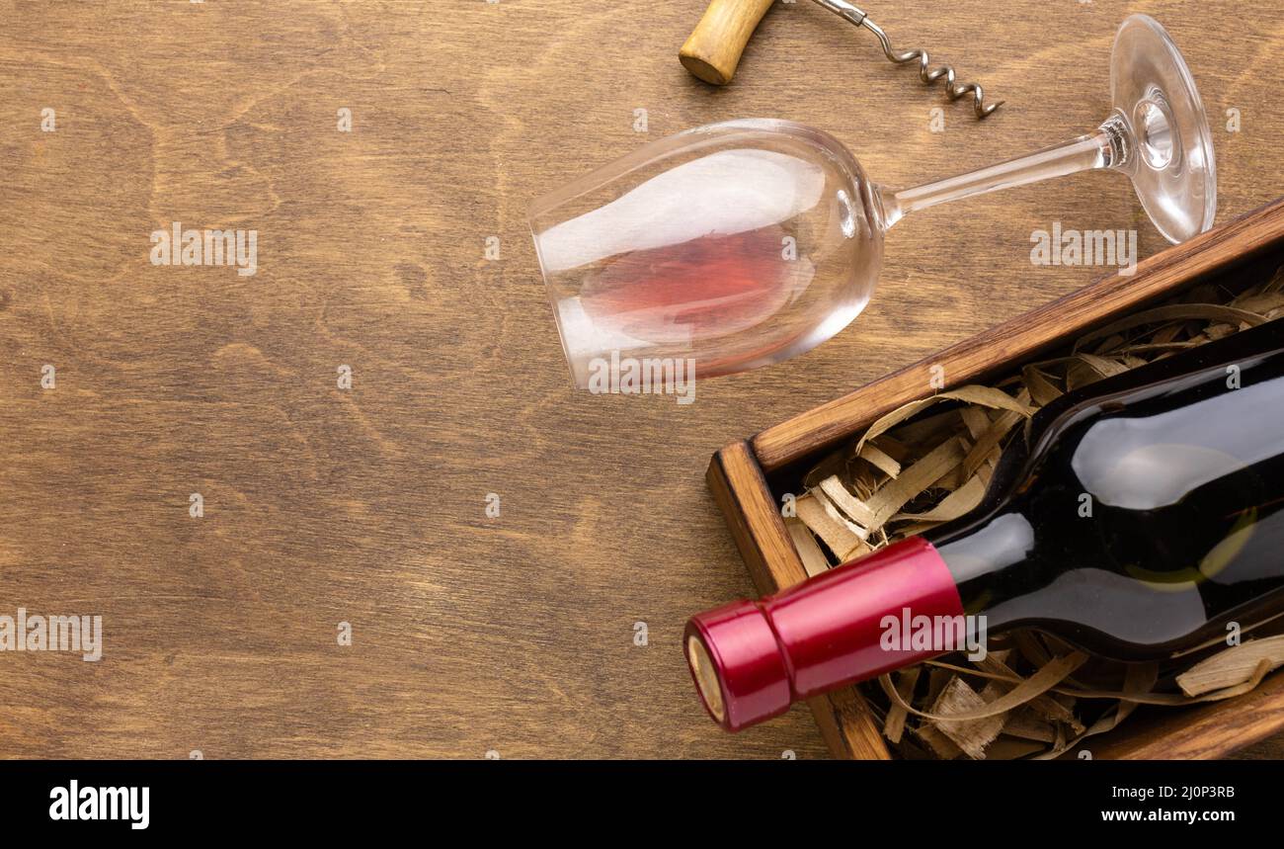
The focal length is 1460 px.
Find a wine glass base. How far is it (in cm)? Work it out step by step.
Location: (1164, 129)
Edge pixels: (1134, 14), (1190, 235)
Size in pixels = √((1190 - 1134)² + (235 - 14)²) = 228 px
Physical size ≈ 7.3 cm
Depth = focal length × physical size / size in pixels = 1460 × 7.3 / 228 = 46.7 cm
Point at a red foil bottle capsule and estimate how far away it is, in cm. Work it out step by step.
Location: (816, 633)
Edge pixels: (697, 686), (949, 570)
Size in pixels = √((949 - 697)² + (686 - 570)²) = 277 px
Physical size ≈ 6.8 cm
Depth = focal length × physical size / size in pixels = 1460 × 6.8 / 277 = 35.8 cm
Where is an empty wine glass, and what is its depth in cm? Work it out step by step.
Location: (813, 219)
Edge pixels: (551, 292), (1203, 123)
Size in pixels = √((1203 - 551)² + (292 - 123)²) = 674 px
Physical size ≈ 19.3 cm
Depth = focal length × physical size / size in pixels = 1460 × 19.3 / 674 = 41.8 cm
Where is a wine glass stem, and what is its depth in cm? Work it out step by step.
Location: (1015, 170)
Edge pixels: (882, 209), (1129, 136)
Size in pixels = √((1129 - 882)² + (209 - 136)²) = 258 px
Physical size ≈ 8.2 cm
Depth = focal length × physical size / size in pixels = 1460 × 8.2 / 258 = 46.4 cm
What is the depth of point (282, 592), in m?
0.487
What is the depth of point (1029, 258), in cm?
49.3
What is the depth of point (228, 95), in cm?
49.8
